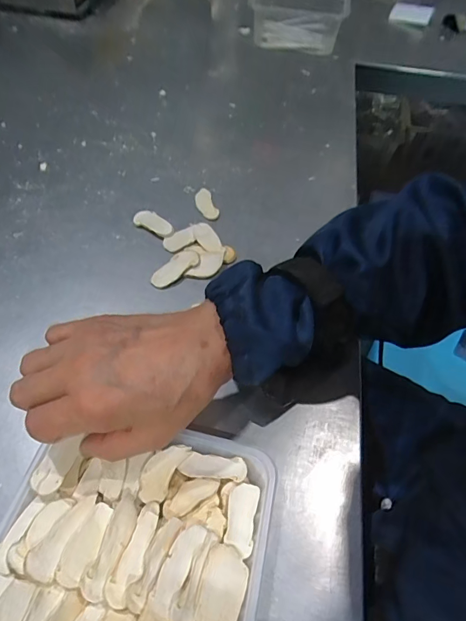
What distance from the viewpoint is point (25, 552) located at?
230 mm

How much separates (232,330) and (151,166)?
341 millimetres

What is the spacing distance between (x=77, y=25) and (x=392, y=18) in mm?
661

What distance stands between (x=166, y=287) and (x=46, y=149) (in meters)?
0.273

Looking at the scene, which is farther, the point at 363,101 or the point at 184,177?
the point at 363,101

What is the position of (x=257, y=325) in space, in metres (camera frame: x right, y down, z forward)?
(0.014, 0.008, 0.227)

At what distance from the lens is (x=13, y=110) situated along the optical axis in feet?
1.783

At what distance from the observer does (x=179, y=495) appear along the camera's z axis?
267 mm

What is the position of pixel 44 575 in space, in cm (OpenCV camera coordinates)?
(-10.5, 14.8, 22.4)

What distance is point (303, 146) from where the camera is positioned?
0.542 m

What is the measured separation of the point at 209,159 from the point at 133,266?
0.192m

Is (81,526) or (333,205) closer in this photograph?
(81,526)

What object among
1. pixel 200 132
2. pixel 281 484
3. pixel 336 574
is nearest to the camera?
pixel 336 574

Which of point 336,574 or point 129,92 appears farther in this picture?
point 129,92

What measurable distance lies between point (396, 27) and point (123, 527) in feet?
3.525

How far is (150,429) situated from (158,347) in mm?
49

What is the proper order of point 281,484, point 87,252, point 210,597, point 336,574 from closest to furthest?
point 210,597 → point 336,574 → point 281,484 → point 87,252

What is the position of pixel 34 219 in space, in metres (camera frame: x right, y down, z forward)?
(-0.213, -0.098, 0.430)

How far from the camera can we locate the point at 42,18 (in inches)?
28.28

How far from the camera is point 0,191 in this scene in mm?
453

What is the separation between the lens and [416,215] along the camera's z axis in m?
0.266

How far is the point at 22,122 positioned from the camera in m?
0.530

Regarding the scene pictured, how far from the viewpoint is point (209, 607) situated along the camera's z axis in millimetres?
224
